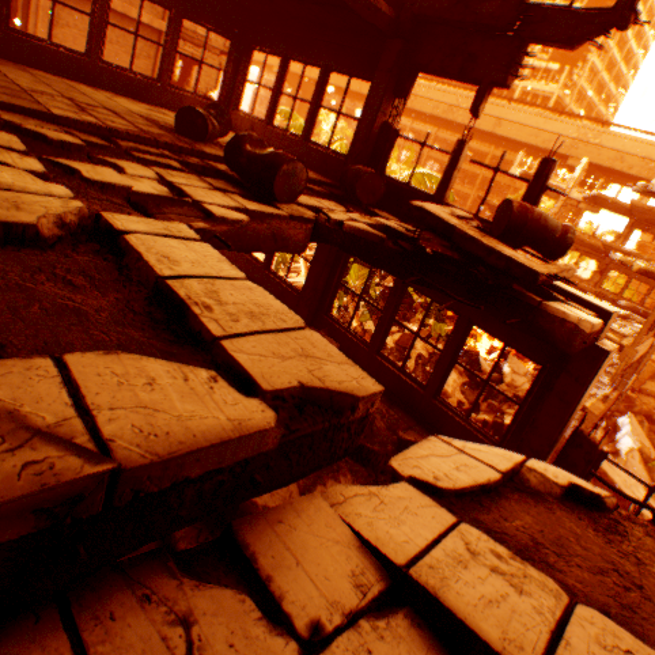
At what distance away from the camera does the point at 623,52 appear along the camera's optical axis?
56.0 meters

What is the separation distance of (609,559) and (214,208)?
3758mm

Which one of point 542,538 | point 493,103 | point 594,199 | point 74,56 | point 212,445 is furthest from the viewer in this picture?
point 493,103

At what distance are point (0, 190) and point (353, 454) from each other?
4.36 meters

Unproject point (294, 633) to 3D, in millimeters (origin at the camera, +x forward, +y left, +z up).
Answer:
(1512, 99, -990)

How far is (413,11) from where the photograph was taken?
6683 millimetres

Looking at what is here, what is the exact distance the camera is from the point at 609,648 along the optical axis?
166 cm

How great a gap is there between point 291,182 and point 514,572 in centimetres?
434

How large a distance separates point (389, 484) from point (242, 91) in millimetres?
10724

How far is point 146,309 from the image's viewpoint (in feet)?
6.90

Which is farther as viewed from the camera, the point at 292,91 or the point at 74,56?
the point at 292,91

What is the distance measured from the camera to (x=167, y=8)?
8.91m

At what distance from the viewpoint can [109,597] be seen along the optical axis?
137cm

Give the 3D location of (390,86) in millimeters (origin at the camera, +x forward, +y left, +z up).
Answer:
(7206, -1114, 4214)

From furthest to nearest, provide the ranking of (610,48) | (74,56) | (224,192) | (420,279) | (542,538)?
(610,48)
(74,56)
(420,279)
(224,192)
(542,538)

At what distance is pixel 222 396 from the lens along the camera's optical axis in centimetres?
154

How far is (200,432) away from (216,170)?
512 cm

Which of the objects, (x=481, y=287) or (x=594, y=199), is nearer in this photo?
(x=481, y=287)

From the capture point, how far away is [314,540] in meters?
1.90

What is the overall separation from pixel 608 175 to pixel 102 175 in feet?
161

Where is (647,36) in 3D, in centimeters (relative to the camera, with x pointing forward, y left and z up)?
(5826, -4814, 4382)

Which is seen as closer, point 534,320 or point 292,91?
point 534,320

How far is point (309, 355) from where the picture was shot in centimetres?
198
